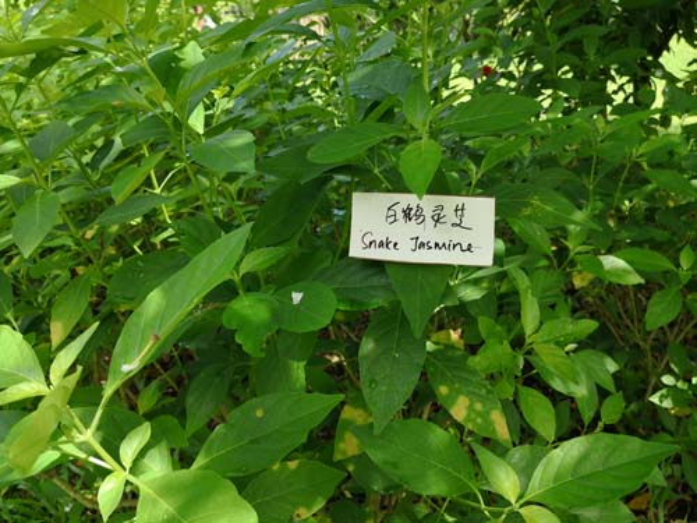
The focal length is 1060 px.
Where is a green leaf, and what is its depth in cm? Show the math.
Position in the image: (172, 306)
Edges: (105, 392), (246, 226)
Apparent size = √((246 - 105)² + (392 - 226)²) = 218 px
Physical size ≈ 11.1 cm
Distance from the camera = focal length · physical size / apparent size = 1060 · 11.1 / 218 = 54.0 cm
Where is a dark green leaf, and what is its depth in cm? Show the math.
Position in the image: (594, 470)
Edges: (527, 490), (676, 448)
Apparent size = √((676 - 527)² + (490 - 448)²) = 155 px
Physical size ≈ 8.7 cm
Distance from the camera = focal length · physical size / apparent size = 1060 · 8.7 / 155 = 59.5 cm
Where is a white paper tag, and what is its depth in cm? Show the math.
Position in the image: (423, 229)
Edges: (351, 225), (492, 233)
Apparent size = √((492 - 351)² + (233 - 225)²) = 141 px
Physical size ≈ 9.0 cm
Distance from the camera = focal length · physical size / apparent size = 1060 · 9.0 / 141 = 67.7 cm
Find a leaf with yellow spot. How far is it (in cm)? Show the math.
Position in the image: (466, 395)
Edges: (431, 353), (508, 444)
Apparent size = √((508 - 431)² + (444 - 353)²) = 119 px
Physical size ≈ 7.8 cm
Distance from the camera = focal length · physical size / apparent size = 1060 · 7.8 / 119 = 69.5 cm
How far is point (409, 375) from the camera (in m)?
0.67
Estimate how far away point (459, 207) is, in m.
0.68
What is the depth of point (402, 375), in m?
0.67
